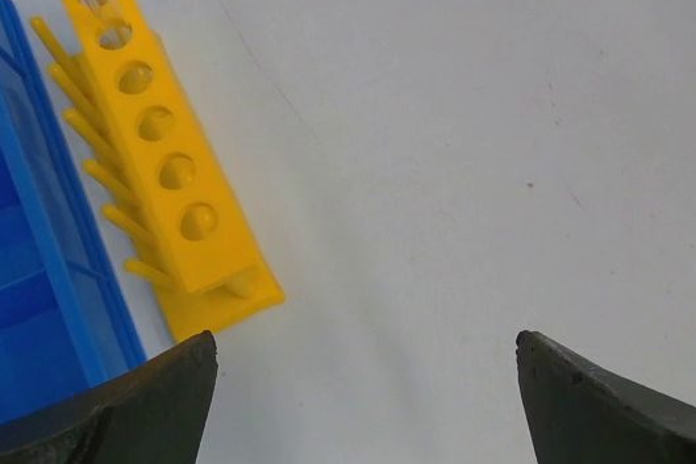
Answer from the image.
The sideways direction that takes the gripper away from the blue tray at (48, 334) is right.
Side of the gripper the yellow holed plastic tube rack at (176, 207) is on (as seen in the image): left
The answer for where the yellow holed plastic tube rack at (176, 207) is vertically in the image relative to the blue tray at (48, 334) is up.
